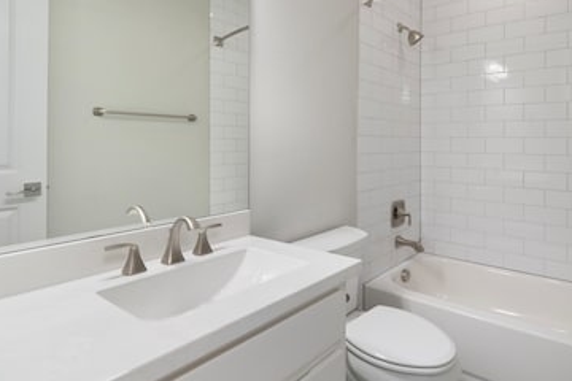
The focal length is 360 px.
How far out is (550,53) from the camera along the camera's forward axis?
1747 millimetres

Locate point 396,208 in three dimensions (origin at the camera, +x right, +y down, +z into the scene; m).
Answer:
(0.73, 0.11, 2.27)

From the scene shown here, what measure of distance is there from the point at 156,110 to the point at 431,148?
1.80m

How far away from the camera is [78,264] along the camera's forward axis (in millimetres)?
1150

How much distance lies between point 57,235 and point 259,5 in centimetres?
105

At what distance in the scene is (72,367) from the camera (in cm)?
70

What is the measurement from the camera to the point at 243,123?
5.00 ft

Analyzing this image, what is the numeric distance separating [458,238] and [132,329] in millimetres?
2089

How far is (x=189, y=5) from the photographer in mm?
1350

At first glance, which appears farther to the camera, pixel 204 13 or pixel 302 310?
pixel 204 13

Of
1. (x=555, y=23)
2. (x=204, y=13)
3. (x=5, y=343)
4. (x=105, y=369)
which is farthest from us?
(x=555, y=23)

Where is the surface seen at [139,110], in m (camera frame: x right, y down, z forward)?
(-0.43, -0.27, 1.27)

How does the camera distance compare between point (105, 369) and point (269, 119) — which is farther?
point (269, 119)

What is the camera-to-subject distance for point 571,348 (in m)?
1.34

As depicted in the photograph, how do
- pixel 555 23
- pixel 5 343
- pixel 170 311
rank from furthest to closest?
1. pixel 555 23
2. pixel 170 311
3. pixel 5 343

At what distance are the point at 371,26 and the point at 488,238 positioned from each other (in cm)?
154

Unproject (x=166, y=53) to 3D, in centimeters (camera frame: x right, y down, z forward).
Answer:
(-38, -48, 131)

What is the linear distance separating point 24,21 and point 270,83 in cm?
78

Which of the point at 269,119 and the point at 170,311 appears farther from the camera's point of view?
the point at 269,119

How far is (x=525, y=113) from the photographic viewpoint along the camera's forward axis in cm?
190

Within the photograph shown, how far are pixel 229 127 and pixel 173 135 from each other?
211 millimetres

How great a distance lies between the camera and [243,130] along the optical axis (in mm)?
1533

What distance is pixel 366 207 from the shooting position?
2082mm
